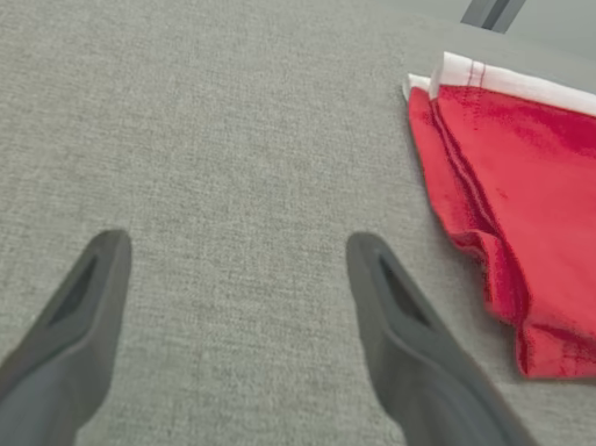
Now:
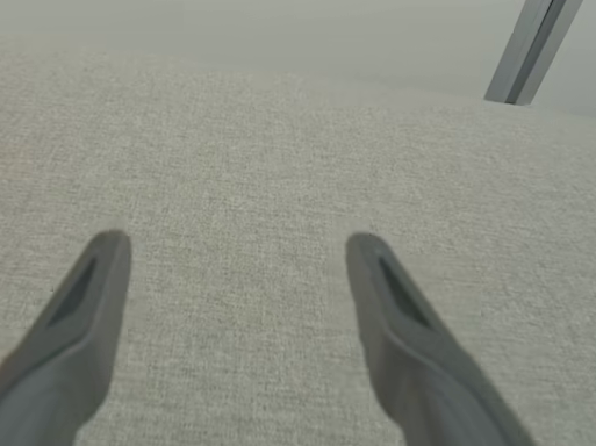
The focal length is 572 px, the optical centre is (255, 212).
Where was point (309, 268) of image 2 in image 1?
[281, 162]
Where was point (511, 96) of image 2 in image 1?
[482, 33]
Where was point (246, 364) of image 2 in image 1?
[211, 251]
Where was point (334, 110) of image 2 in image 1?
[312, 11]
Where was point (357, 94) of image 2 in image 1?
out of view
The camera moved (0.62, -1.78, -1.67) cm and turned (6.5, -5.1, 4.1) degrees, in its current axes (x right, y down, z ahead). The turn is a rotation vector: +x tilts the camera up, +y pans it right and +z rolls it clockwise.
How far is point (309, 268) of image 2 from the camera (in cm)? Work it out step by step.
In image 1: (281, 162)
Lens distortion: small
Corrected for the turn = (281, 162) rotated by (-6.5, 5.1, -4.1) degrees = (331, 223)
Shift in y = 223 − 268 = -45 px
Pixels from centre = 223 − 212 = 11 px
Depth = (focal length × move down − pixels from centre × move ahead) / shift = (572 × (-1.78) − 11 × (-1.67)) / (-45) = (-1018.16 − (-18.37)) / (-45) = -999.79 / (-45) = 22.2 cm
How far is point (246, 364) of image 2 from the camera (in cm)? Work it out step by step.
In image 1: (211, 251)
Lens distortion: small
Corrected for the turn = (211, 251) rotated by (-6.5, 5.1, -4.1) degrees = (267, 318)
Shift in y = 318 − 364 = -46 px
Pixels from centre = 318 − 212 = 106 px
Depth = (focal length × move down − pixels from centre × move ahead) / shift = (572 × (-1.78) − 106 × (-1.67)) / (-46) = (-1018.16 − (-177.02)) / (-46) = -841.14 / (-46) = 18.3 cm
